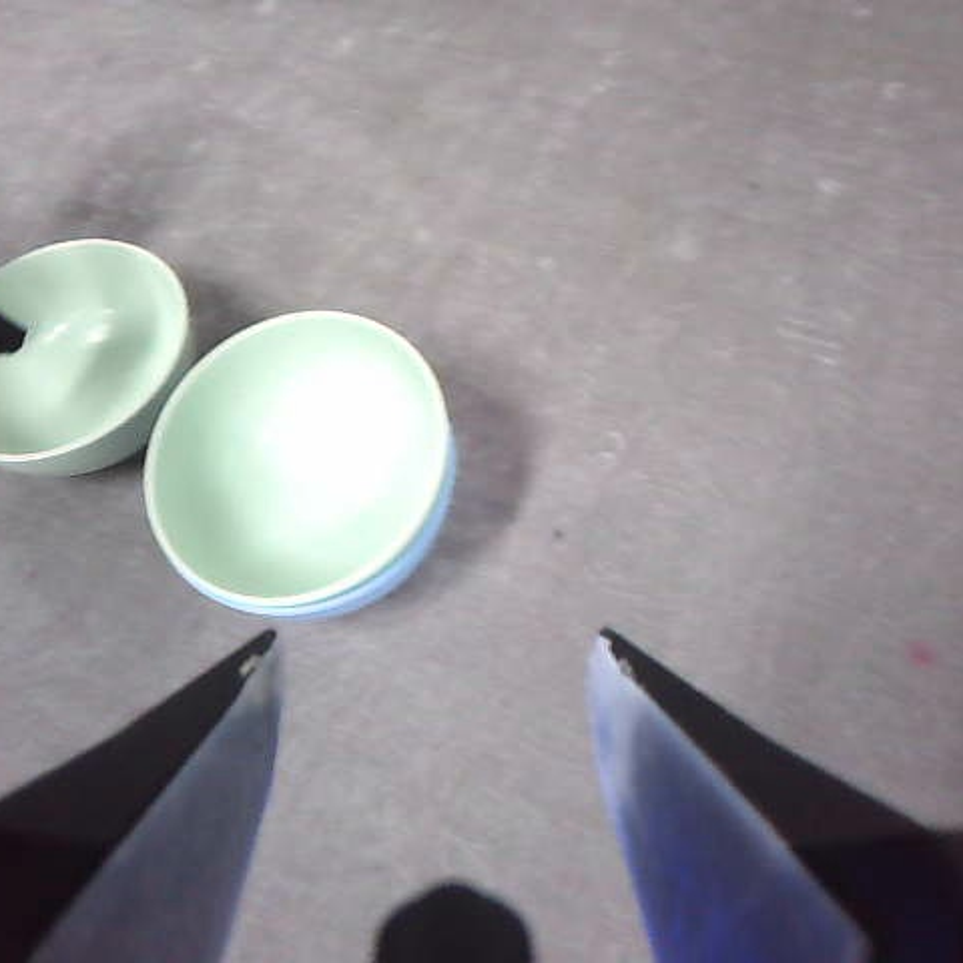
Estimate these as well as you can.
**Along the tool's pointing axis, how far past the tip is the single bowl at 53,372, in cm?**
37.6 cm

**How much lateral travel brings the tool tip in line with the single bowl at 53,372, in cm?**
21.3 cm left

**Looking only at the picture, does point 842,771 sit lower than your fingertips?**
yes

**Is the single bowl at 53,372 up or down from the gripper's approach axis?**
down

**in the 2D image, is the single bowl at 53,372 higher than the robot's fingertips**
yes

